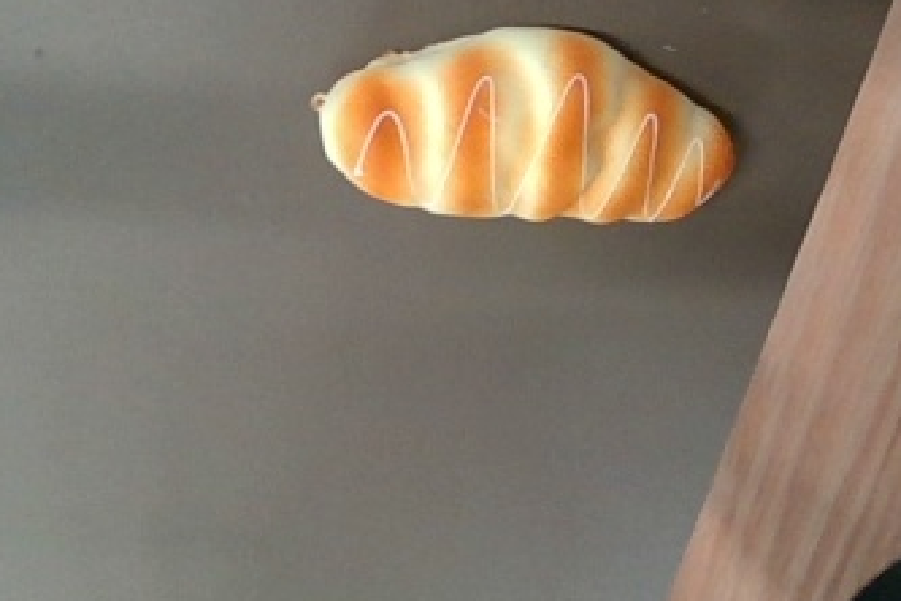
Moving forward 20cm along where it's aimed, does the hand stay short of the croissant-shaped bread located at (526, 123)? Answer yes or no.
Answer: no
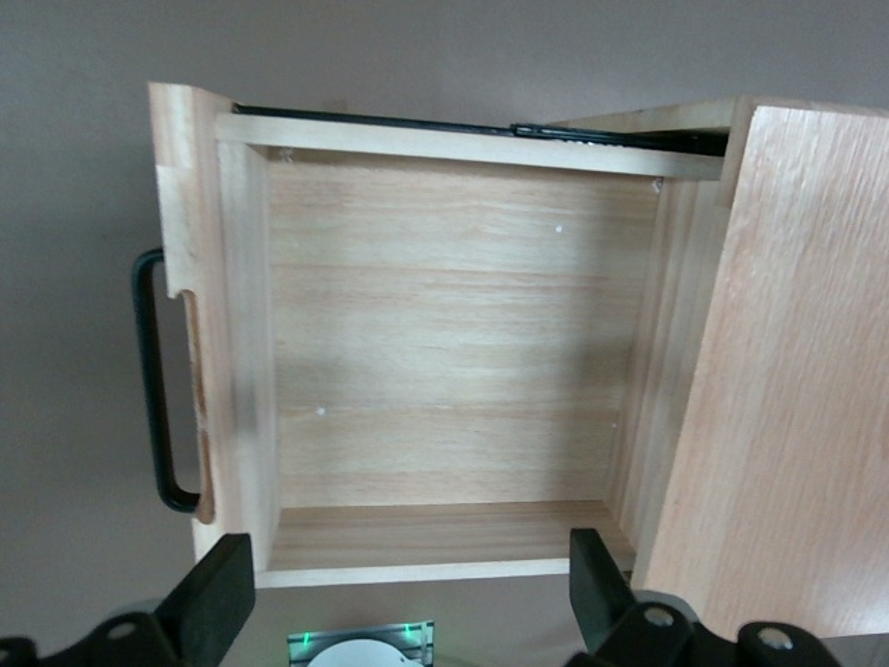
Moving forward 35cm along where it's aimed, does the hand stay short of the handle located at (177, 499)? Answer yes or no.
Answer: no
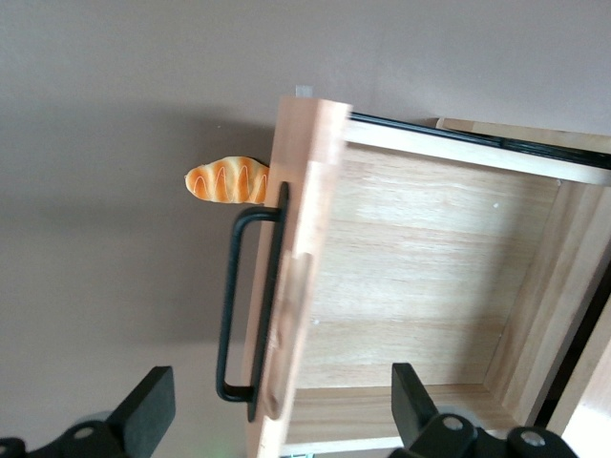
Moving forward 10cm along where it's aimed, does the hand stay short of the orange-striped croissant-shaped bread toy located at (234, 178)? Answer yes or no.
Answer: yes
